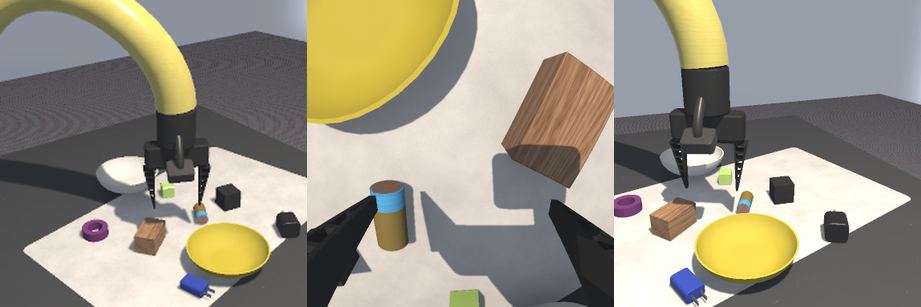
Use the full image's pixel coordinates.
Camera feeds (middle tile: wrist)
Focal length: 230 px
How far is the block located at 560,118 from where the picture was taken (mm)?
118 mm.
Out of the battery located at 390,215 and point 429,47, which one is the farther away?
The battery located at 390,215.
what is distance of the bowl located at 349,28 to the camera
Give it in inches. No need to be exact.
5 in.
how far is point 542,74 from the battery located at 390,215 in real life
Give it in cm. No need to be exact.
14 cm.
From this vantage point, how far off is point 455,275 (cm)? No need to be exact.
20 cm.
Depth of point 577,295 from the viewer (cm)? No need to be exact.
21 cm.
